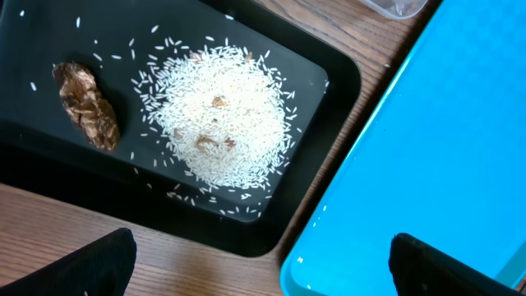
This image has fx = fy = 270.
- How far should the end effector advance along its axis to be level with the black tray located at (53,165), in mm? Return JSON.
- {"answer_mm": 119}
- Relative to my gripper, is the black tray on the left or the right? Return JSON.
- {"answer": "left"}
